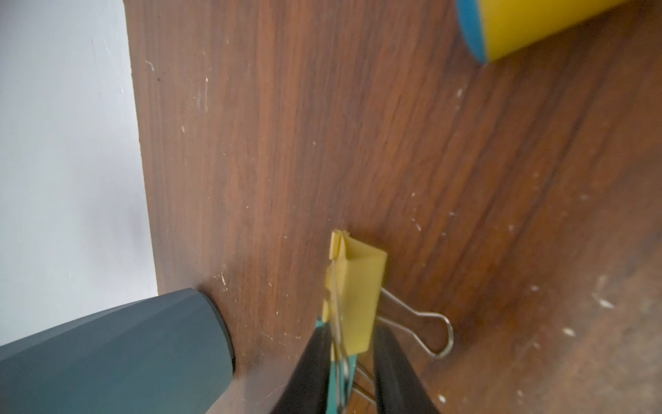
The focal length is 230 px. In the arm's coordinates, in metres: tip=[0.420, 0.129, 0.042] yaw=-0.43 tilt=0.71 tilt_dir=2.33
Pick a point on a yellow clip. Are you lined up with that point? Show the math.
Yellow clip: at (353, 294)
Where the gripper would land if lowered vertically: (343, 341)
Offset right in the image: about -0.001 m
Offset up in the image: about 0.016 m
Image right, in the arm's axes = (cos(yaw), sin(yaw)) = (cos(-0.43), sin(-0.43)) = (0.909, -0.417)
Image up, in the arm's axes = (-sin(yaw), cos(yaw)) = (0.417, 0.909)
Move = offset right * image right + offset up * image up = -0.001 * (0.909, -0.417) + 0.016 * (0.417, 0.909) = (0.006, 0.015) m
Target = tip + move = (0.420, 0.129) + (0.006, 0.015) = (0.426, 0.144) m
Length of the move = sqrt(0.006^2 + 0.015^2) = 0.016 m
Lined up (within 0.02 m)? 0.016 < 0.02, so yes
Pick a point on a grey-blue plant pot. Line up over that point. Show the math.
Grey-blue plant pot: at (107, 357)
Where the gripper would land if lowered vertically: (343, 341)
Offset right in the image: about -0.160 m
Offset up in the image: about -0.059 m
Image right, in the arm's axes = (cos(yaw), sin(yaw)) = (cos(-0.43), sin(-0.43)) = (0.909, -0.417)
Image up, in the arm's axes = (-sin(yaw), cos(yaw)) = (0.417, 0.909)
Move = offset right * image right + offset up * image up = -0.160 * (0.909, -0.417) + (-0.059) * (0.417, 0.909) = (-0.170, 0.013) m
Target = tip + move = (0.420, 0.129) + (-0.170, 0.013) = (0.250, 0.142) m
Length of the move = sqrt((-0.170)^2 + 0.013^2) = 0.170 m
Lined up already (within 0.02 m)? 0.170 >= 0.02, so no
